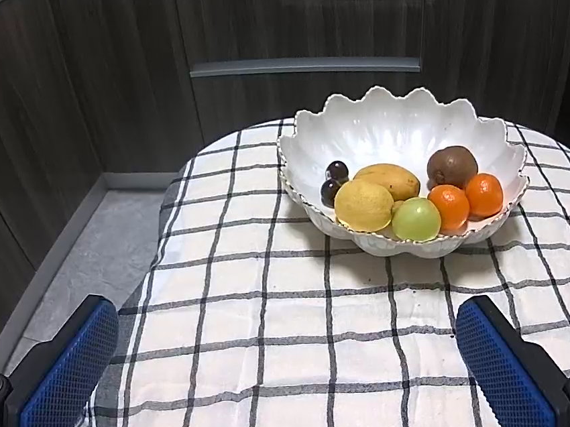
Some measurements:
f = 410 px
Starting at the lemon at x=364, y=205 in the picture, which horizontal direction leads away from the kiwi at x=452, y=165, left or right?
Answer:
left
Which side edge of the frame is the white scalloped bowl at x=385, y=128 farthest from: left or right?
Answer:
left
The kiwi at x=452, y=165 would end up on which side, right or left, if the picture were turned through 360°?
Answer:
right
